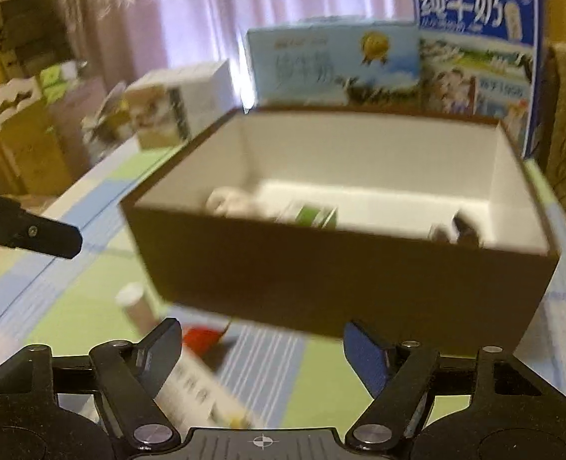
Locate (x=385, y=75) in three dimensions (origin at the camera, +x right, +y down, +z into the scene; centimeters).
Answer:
(16.6, -24.8, 55.5)

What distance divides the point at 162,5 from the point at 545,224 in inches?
68.50

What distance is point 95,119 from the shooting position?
115.8cm

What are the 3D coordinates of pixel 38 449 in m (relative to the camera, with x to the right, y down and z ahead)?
(-0.039, 0.036, 0.044)

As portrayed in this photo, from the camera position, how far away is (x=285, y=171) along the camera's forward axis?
51.3 cm

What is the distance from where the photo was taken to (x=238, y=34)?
1437 millimetres

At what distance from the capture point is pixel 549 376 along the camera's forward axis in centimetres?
23.8

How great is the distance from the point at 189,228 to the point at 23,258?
0.358 m

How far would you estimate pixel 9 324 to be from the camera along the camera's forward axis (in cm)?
34.8

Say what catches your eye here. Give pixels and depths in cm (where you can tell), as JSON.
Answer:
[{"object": "red packet", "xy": [203, 335], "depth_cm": 29.5}, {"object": "green-and-white carton", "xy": [310, 215]}, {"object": "small white bottle", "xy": [135, 302], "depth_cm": 30.7}]

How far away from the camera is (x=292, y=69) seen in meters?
0.570

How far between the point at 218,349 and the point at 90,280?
0.202 metres

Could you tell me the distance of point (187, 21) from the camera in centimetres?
145.9

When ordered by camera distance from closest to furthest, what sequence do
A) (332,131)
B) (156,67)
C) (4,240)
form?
1. (4,240)
2. (332,131)
3. (156,67)

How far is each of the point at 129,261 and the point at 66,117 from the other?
1.007 m

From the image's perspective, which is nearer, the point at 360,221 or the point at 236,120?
the point at 360,221

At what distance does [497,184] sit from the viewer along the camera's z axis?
390 mm

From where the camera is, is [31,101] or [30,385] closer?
[30,385]
